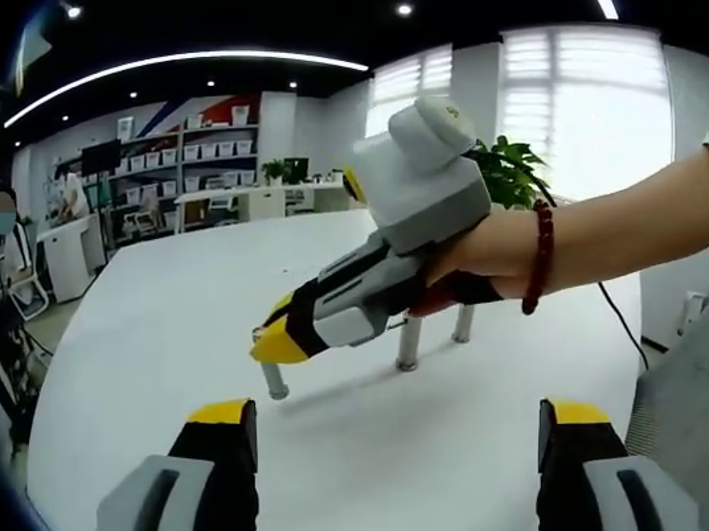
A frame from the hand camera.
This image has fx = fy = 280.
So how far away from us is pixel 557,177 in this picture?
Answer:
Approx. 189 cm.
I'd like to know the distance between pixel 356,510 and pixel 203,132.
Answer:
Approx. 541 cm.
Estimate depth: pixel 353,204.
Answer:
Approx. 326 cm.
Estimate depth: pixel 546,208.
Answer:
Approx. 12 cm.
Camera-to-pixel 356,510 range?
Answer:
Approx. 13 cm.
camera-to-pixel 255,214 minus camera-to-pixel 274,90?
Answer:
Approx. -171 cm.
